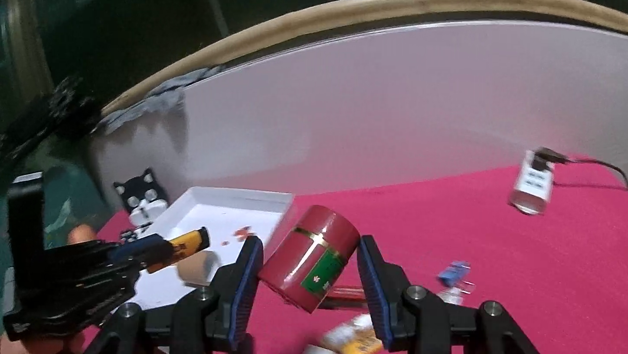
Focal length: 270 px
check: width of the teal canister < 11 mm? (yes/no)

Not in view

